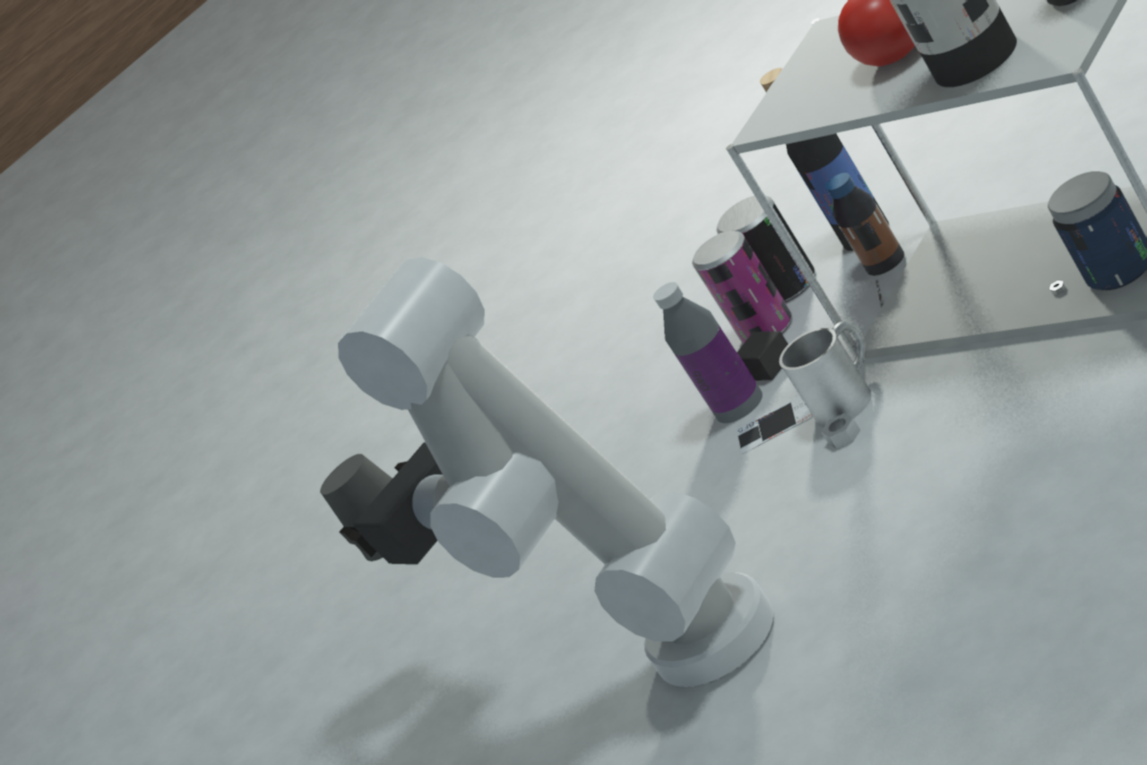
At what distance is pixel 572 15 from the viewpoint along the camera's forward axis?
4125mm

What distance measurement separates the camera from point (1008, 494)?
2.494 metres

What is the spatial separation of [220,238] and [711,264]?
1.453 m

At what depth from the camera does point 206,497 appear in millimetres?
3450

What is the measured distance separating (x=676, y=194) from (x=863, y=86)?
0.775 m

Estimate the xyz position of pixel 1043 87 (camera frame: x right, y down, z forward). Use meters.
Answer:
(0.439, -0.276, 2.463)

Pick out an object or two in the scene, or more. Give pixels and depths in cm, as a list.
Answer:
- jar (1099, 230): 261.1 cm
- nut (840, 431): 270.9 cm

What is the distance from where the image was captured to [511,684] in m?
2.700

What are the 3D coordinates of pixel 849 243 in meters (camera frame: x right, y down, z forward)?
(0.316, -0.160, 3.029)

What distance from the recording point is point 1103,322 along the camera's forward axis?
263.2 cm

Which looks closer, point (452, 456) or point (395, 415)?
point (452, 456)

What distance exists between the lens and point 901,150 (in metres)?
3.167

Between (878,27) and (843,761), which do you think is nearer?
(843,761)

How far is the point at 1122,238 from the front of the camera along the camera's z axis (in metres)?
2.620

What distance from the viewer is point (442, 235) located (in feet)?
12.191

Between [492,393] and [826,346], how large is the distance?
0.478 meters

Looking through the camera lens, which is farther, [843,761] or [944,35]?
[944,35]

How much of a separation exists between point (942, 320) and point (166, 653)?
1.032 metres
